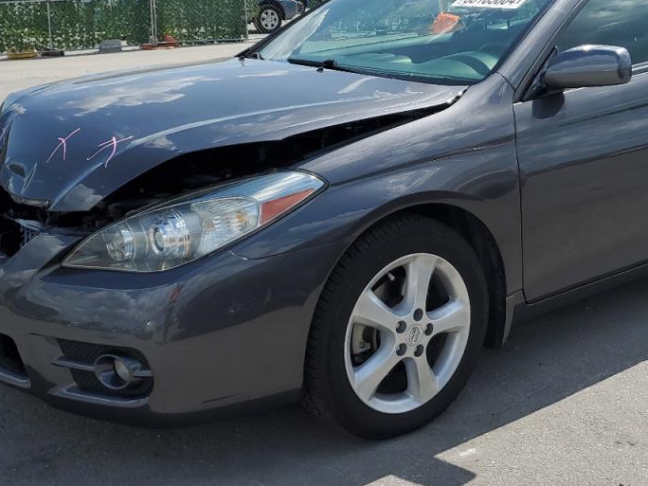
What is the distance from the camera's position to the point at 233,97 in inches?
142

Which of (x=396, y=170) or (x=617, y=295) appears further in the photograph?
(x=617, y=295)

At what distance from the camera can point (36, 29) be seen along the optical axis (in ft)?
67.1

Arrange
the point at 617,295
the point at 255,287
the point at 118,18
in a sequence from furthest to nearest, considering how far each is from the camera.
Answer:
the point at 118,18 → the point at 617,295 → the point at 255,287

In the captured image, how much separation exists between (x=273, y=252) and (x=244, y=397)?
44cm

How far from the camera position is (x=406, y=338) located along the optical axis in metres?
3.34

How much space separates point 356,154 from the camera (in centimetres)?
323

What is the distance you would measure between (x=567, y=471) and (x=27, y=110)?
2.26m

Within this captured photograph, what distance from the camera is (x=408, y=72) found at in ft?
12.7

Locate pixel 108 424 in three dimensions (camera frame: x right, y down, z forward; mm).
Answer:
(-727, 614, 3613)

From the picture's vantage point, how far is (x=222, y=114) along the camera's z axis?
340cm

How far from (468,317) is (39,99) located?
5.90 feet

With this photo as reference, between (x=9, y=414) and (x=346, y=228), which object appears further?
(x=9, y=414)

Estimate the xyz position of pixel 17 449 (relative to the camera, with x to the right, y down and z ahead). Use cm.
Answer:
(-98, 66, 346)

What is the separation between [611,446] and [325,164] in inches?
51.2

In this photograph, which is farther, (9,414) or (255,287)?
(9,414)

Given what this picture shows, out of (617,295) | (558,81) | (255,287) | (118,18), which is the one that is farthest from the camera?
(118,18)

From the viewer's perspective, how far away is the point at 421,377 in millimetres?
3408

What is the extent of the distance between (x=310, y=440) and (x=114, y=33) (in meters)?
19.2

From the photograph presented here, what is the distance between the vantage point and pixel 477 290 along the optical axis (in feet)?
11.5

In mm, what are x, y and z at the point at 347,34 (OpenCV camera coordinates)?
(101, -909, 4494)

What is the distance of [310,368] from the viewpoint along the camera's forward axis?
10.4 feet

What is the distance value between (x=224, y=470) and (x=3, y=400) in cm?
99
